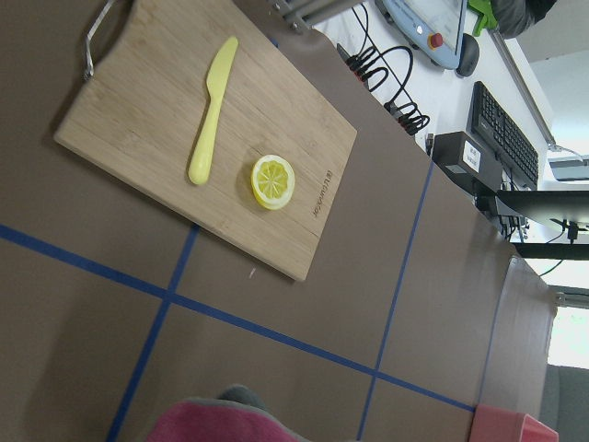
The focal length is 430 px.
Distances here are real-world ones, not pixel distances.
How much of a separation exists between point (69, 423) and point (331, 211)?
0.401m

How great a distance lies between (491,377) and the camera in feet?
3.226

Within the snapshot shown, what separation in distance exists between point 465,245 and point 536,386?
0.579 metres

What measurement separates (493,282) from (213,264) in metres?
0.750

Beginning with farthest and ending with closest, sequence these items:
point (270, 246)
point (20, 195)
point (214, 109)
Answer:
point (270, 246) > point (214, 109) > point (20, 195)

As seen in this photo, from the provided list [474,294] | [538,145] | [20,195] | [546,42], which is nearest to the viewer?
[20,195]

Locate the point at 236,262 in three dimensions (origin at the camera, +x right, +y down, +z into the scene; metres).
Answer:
(-0.070, 0.047, 0.514)

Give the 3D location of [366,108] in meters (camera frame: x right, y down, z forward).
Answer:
(0.112, -0.181, 0.672)

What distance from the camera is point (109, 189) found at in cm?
41.3

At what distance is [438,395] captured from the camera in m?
0.827

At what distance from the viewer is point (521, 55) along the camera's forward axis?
1340 millimetres

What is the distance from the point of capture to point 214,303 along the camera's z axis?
49.3 centimetres

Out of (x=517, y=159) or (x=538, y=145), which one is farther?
(x=538, y=145)

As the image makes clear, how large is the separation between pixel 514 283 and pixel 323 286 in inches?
27.12

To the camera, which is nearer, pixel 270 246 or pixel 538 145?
pixel 270 246

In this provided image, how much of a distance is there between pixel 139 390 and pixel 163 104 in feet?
0.956

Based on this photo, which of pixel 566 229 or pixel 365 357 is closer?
pixel 365 357

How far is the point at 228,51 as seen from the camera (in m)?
0.481

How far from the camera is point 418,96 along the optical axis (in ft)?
3.128

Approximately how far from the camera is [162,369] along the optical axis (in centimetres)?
45.1

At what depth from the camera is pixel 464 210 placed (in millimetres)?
892

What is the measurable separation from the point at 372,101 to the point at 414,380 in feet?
1.620

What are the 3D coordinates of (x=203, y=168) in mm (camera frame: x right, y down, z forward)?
(-97, -58, 456)
